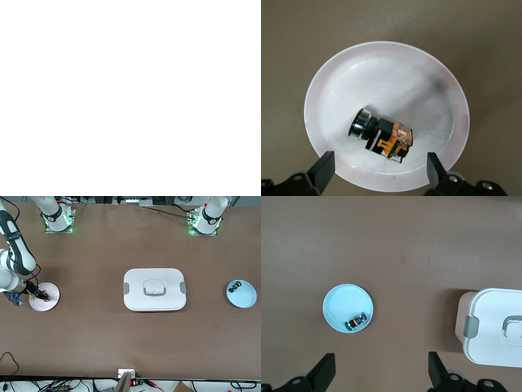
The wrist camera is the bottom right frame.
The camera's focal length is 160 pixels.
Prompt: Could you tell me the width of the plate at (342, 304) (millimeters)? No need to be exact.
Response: Around 187 mm.

